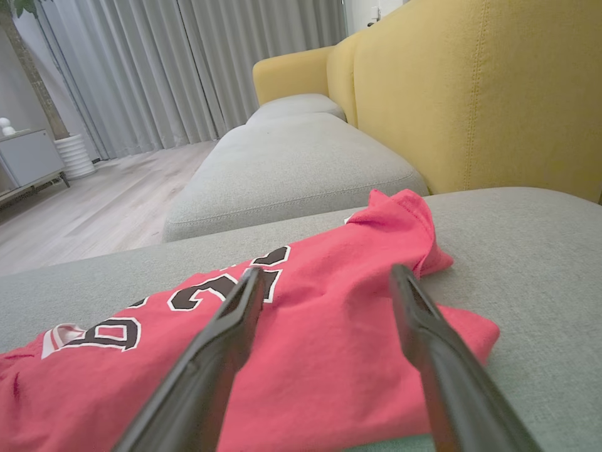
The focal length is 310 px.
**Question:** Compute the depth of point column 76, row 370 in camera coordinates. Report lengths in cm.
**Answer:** Maybe 17.9 centimetres.

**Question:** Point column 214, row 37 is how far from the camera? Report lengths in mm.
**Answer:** It's 3257 millimetres away.

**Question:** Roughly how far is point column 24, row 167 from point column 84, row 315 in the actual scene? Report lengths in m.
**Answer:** Around 2.774 metres.

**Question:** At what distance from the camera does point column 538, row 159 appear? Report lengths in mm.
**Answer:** Roughly 511 millimetres.

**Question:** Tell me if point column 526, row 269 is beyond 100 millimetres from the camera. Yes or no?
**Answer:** yes

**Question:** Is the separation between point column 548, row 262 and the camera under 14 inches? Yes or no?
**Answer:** yes

